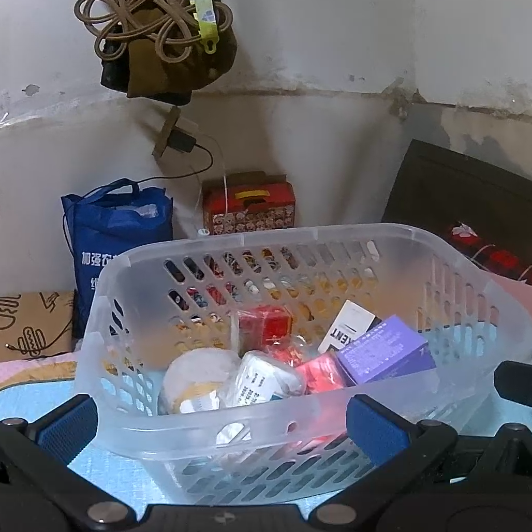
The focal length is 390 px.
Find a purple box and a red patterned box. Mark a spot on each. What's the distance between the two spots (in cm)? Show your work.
Purple box: pixel (386, 352), depth: about 22.0 cm
Red patterned box: pixel (247, 205), depth: about 100.3 cm
Offset in the image plane: about 31.5 cm
Depth offset = 100.3 - 22.0 = 78.3 cm
Straight-line distance = sqrt(offset in the image plane^2 + depth offset^2) = sqrt(31.5^2 + 78.3^2) = 84.4 cm
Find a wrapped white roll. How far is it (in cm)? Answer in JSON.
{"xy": [262, 378], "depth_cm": 21.2}
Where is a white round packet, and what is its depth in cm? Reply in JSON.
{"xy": [195, 383], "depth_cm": 26.2}
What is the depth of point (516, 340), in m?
0.196
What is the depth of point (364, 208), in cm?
119.4
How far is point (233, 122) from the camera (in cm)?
91.7
